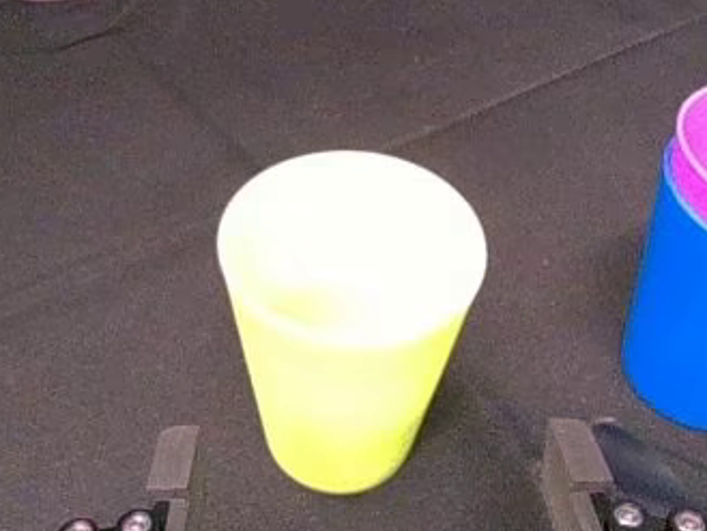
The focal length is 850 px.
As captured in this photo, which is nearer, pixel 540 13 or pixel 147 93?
pixel 147 93

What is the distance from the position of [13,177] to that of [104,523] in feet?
0.51

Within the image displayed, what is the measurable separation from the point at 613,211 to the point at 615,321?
56 mm

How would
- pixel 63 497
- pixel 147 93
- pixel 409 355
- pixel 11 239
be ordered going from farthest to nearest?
pixel 147 93 > pixel 11 239 > pixel 63 497 > pixel 409 355

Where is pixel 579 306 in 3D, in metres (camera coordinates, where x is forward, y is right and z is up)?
(0.301, 0.078, -0.014)

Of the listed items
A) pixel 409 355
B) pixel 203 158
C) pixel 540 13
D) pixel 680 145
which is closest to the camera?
pixel 409 355

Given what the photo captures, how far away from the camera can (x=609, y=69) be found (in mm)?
402

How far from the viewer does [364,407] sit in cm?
20.5

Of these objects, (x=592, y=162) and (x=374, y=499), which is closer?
(x=374, y=499)

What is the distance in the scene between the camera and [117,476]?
0.813 ft

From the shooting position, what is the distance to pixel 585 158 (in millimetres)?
357

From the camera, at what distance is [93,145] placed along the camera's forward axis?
34.6 cm

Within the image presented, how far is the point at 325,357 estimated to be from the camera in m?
0.18

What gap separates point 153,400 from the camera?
266 millimetres

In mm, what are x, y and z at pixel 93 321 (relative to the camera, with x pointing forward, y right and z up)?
(285, -88, -19)

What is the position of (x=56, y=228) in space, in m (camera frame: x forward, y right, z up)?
(0.312, -0.111, 0.014)

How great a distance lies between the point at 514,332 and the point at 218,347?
0.326 ft

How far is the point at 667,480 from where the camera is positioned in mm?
256

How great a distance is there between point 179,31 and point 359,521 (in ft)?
0.86

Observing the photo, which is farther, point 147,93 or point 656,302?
point 147,93

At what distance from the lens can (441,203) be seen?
213 millimetres

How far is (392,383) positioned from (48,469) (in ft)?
0.37

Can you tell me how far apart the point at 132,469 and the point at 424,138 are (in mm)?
184
